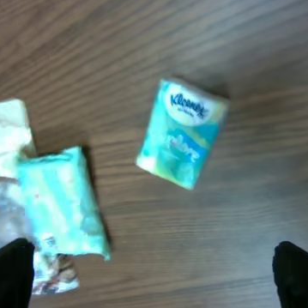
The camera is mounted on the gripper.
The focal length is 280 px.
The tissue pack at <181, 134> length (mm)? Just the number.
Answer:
75
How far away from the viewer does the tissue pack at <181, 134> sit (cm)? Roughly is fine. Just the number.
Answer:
21
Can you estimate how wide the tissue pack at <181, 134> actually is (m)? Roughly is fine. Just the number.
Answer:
0.05
